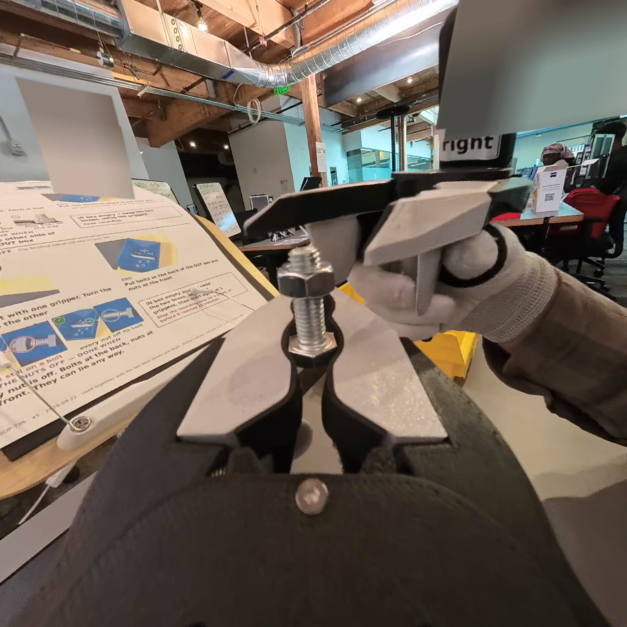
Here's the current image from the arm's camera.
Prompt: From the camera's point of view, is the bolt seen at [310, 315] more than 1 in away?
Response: Yes

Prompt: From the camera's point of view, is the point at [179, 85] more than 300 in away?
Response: No

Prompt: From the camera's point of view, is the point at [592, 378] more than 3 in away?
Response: Yes

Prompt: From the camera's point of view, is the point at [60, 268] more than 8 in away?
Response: Yes

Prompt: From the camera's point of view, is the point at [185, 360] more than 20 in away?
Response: No

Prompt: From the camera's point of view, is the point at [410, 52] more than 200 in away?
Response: No

